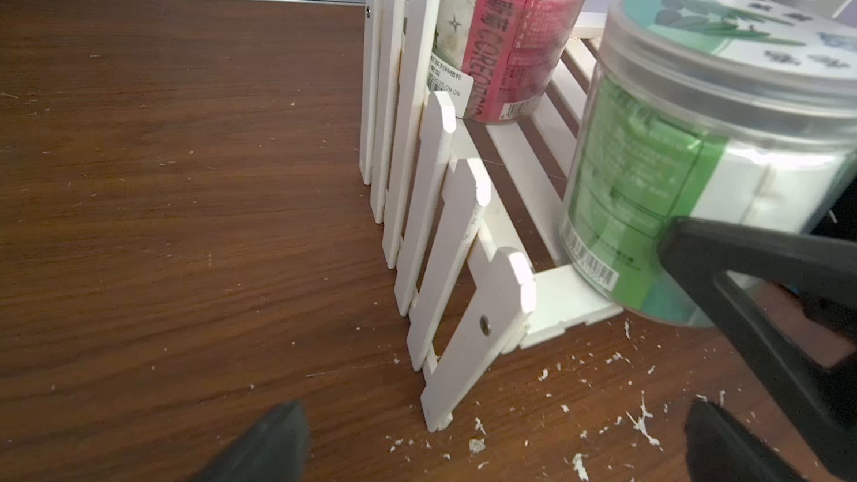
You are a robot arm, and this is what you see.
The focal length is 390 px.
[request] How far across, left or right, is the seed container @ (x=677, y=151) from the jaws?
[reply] Right: 53 mm
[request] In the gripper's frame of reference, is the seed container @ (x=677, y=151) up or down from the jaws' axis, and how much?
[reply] Up: 49 mm
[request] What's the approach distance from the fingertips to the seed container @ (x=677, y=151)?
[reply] Roughly 37 mm
